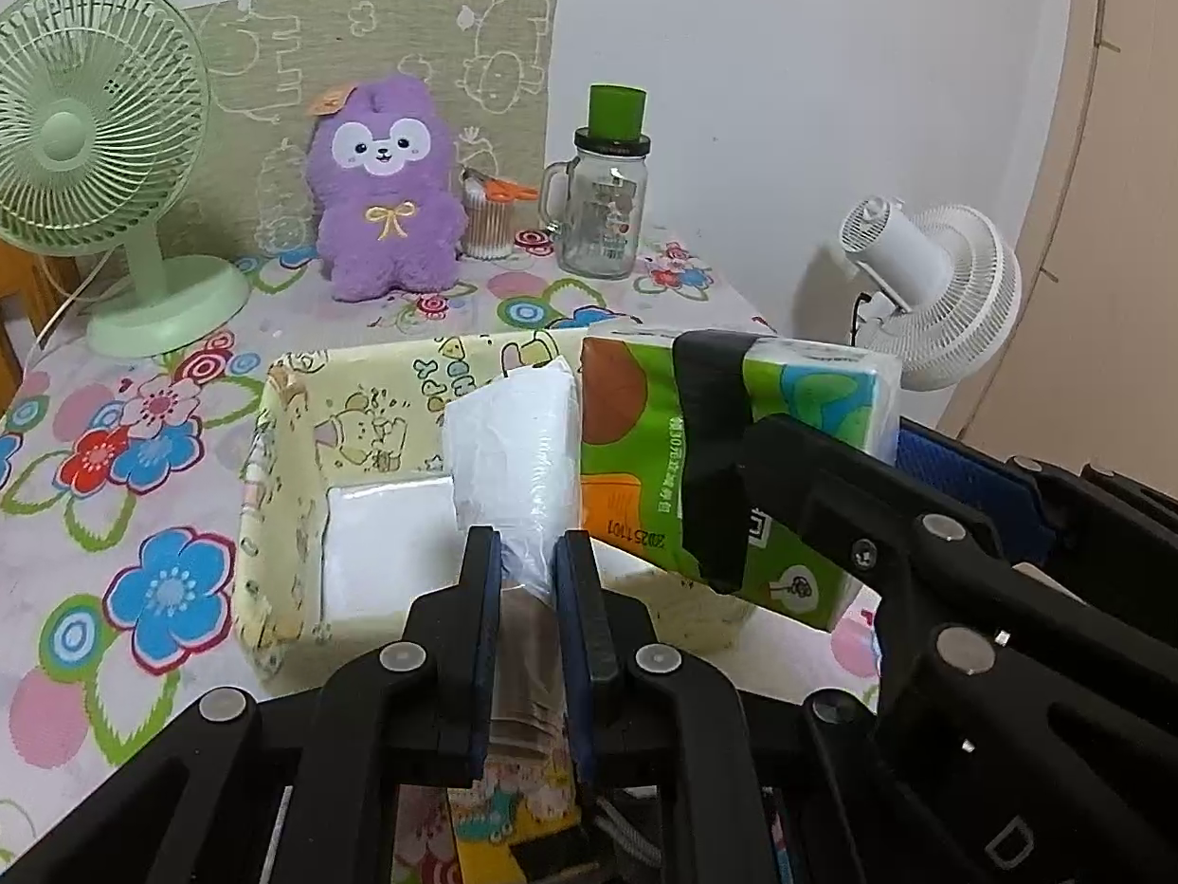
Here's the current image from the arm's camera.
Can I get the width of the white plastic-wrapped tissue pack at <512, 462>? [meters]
0.032 meters
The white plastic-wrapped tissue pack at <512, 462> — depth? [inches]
5.3 inches
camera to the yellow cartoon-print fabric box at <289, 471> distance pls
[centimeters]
24.0 centimeters
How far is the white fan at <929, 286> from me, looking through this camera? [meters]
0.632 meters
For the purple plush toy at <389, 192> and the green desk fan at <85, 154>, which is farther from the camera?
the purple plush toy
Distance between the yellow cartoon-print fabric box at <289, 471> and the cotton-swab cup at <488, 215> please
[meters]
0.385 meters
